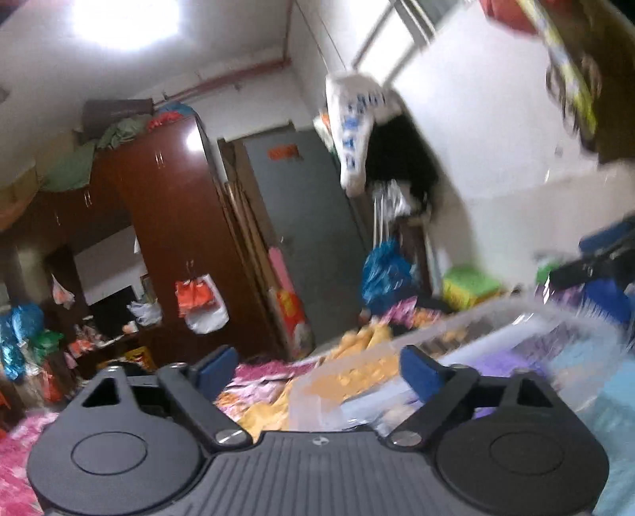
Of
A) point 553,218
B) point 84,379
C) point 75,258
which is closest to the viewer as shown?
point 553,218

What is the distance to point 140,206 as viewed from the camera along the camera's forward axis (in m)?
2.073

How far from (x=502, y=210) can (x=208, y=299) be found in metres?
1.972

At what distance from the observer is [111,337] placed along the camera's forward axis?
2.172 m

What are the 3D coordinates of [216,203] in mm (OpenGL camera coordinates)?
(-781, 433, -2190)

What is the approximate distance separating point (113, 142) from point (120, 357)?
6.109ft

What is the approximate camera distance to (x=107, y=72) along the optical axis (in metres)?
1.790

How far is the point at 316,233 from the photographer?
263.5 centimetres

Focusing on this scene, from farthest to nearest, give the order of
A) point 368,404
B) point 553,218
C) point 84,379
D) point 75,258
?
point 75,258 → point 84,379 → point 553,218 → point 368,404

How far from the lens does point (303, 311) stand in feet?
8.416

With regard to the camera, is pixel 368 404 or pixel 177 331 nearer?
pixel 368 404

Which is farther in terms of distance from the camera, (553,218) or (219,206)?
(219,206)

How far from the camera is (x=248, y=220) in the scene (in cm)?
259.4

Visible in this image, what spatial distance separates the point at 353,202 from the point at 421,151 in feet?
4.780

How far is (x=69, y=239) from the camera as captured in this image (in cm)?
195.2

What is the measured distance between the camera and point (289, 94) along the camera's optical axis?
108.72 inches

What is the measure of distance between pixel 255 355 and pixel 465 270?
172.5 cm

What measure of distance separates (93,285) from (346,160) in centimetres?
280.7

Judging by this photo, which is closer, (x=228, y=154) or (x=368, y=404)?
(x=368, y=404)

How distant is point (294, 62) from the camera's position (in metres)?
2.515

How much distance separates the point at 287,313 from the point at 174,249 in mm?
1076

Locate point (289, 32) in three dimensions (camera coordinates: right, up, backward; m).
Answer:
(-0.260, 2.115, -2.165)

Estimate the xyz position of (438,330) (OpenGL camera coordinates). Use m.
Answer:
(0.136, -0.079, -0.307)
